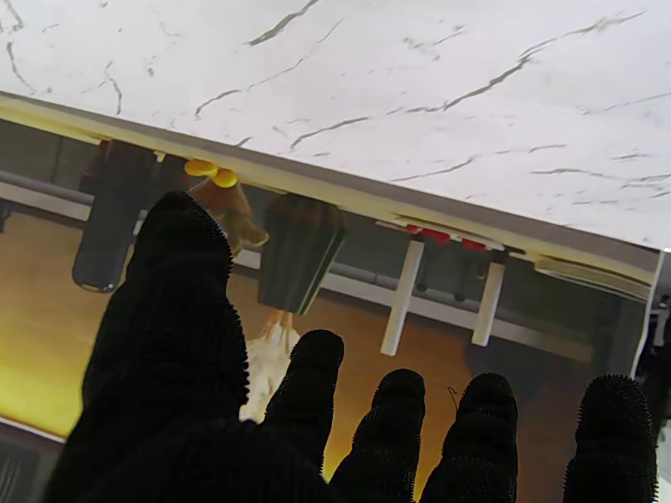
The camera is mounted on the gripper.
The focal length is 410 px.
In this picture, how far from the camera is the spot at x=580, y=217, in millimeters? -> 313mm.
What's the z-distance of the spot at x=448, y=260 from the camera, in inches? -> 25.0in.
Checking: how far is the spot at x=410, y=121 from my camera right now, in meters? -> 0.261m.
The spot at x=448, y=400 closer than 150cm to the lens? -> Yes.
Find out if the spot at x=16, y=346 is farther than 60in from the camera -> No.
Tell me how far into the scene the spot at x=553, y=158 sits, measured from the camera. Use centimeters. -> 24.5cm.
